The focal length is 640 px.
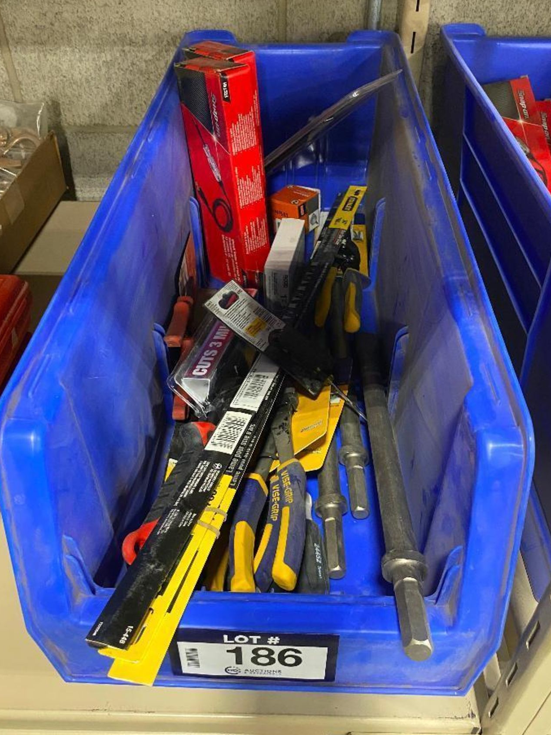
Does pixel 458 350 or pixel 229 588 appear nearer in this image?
pixel 458 350

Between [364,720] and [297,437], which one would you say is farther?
[297,437]

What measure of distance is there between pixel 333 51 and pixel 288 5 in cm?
10

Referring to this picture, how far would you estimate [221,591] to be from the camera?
0.44 m

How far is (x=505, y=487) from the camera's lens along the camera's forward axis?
324mm

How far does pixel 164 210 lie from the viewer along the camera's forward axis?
24.9 inches

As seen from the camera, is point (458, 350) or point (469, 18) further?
point (469, 18)

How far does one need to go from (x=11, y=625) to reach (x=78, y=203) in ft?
2.26

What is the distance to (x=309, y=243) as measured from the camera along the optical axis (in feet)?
2.71

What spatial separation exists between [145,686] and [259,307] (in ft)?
1.16

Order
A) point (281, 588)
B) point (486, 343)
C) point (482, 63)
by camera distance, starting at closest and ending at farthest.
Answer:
point (486, 343) → point (281, 588) → point (482, 63)

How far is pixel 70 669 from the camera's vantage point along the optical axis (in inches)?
16.5

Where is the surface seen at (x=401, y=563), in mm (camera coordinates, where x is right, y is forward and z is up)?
(82, 413, -127)

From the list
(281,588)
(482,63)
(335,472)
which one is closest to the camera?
(281,588)

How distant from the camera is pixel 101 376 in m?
0.45

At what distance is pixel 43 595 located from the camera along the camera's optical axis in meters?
0.37

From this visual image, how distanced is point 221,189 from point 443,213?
32 centimetres

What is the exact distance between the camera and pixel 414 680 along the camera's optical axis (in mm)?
416

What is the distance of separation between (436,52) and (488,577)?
0.80m

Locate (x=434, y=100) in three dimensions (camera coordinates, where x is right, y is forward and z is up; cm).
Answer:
(24, 94, 40)

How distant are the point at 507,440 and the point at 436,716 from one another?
23cm

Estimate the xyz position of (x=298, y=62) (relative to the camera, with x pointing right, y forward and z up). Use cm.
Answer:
(3, 84, 41)

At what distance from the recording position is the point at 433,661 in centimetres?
39
